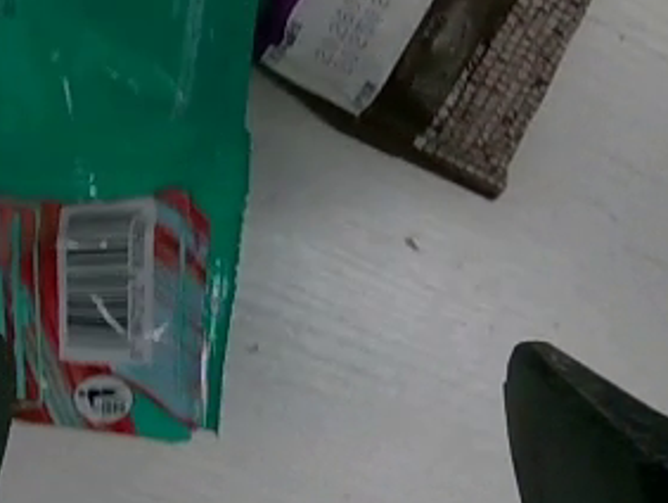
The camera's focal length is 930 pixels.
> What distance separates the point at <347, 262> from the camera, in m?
~0.207 m
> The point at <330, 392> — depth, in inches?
~8.6 in
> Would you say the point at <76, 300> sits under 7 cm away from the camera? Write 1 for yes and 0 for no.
0
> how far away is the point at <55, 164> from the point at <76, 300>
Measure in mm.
~28 mm
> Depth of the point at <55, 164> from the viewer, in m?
~0.166 m
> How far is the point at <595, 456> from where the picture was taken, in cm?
~10.7 cm
